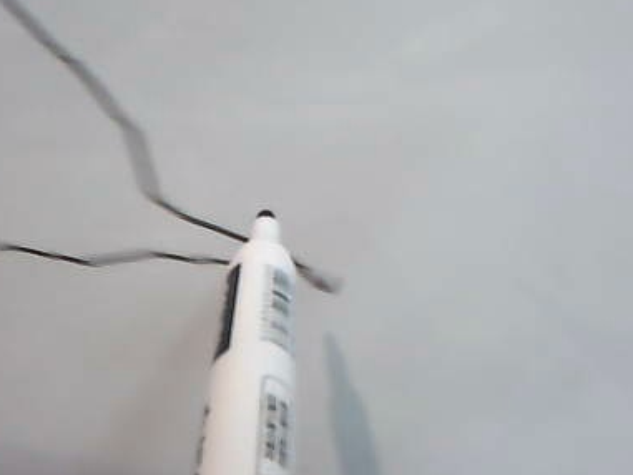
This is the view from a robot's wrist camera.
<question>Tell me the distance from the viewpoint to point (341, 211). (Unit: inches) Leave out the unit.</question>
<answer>10.0</answer>
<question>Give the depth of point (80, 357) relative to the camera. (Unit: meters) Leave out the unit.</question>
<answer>0.332</answer>
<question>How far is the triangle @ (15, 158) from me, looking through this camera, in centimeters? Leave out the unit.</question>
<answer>28.7</answer>
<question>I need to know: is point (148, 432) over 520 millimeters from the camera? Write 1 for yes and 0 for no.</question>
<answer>0</answer>
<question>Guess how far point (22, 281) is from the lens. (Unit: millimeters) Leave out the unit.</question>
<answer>320</answer>
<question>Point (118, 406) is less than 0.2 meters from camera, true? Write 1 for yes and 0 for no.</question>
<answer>0</answer>
